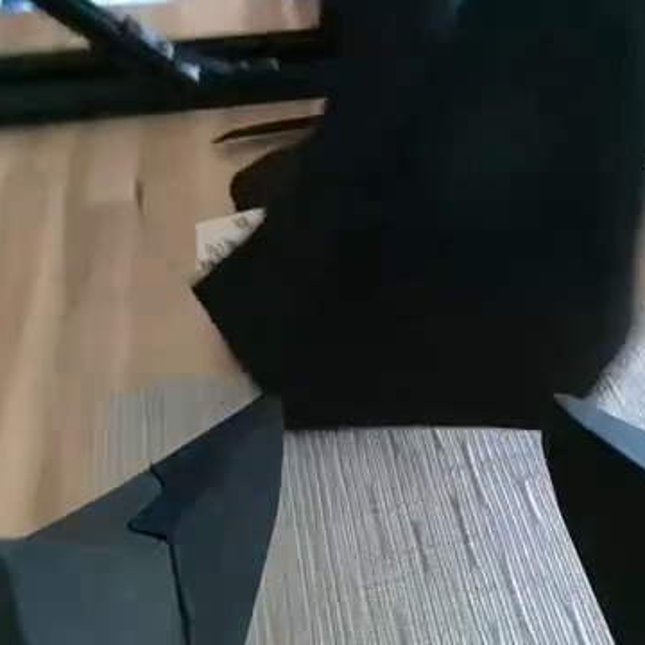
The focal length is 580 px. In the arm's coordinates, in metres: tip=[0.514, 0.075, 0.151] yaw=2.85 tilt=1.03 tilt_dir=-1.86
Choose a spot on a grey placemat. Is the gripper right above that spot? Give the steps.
Grey placemat: pixel (421, 556)
Where the gripper would land: (390, 617)
Error right in the image: about 0.014 m
Error up in the image: about 0.024 m
Image right, in the arm's axes = (cos(yaw), sin(yaw)) = (cos(2.85), sin(2.85)) = (-0.958, 0.287)
Image up, in the arm's axes = (-sin(yaw), cos(yaw)) = (-0.287, -0.958)
Move = error right * image right + error up * image up = 0.014 * (-0.958, 0.287) + 0.024 * (-0.287, -0.958) = (-0.020, -0.019) m
Target = tip + move = (0.514, 0.075) + (-0.020, -0.019) = (0.494, 0.056) m
Length of the move = sqrt((-0.020)^2 + (-0.019)^2) = 0.028 m
Lined up (within 0.02 m)? 0.028 >= 0.02, so no
